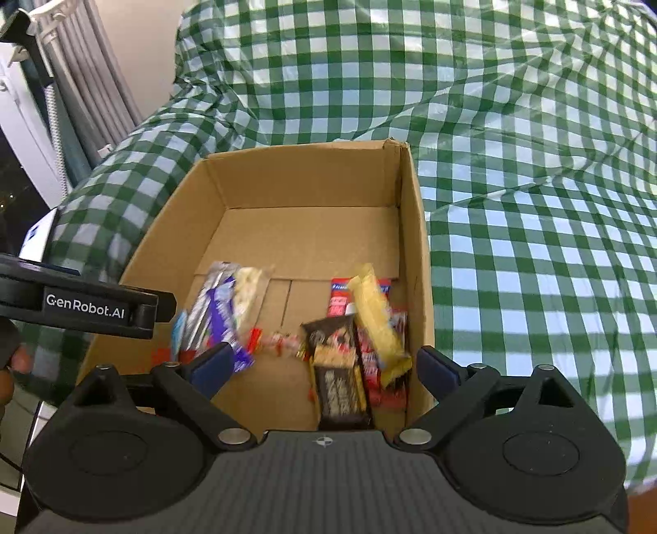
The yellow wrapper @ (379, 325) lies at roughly 26.8 cm from the camera.
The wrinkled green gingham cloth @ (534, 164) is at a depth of 43.0 cm.
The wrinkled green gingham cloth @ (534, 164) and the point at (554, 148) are 6.6 cm apart.
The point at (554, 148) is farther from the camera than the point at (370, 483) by 37.1 cm.
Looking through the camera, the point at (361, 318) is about 28.1 cm away.
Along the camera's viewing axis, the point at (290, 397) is 27.0 cm out.
